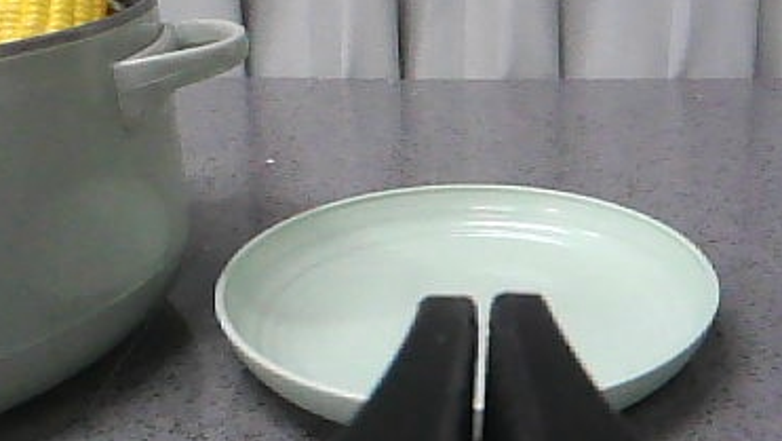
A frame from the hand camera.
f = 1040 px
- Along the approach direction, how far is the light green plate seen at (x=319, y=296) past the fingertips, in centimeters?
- approximately 27.9 centimeters
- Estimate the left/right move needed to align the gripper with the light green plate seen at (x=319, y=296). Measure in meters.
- left by 0.067 meters
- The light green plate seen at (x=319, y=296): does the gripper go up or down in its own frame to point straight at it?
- down
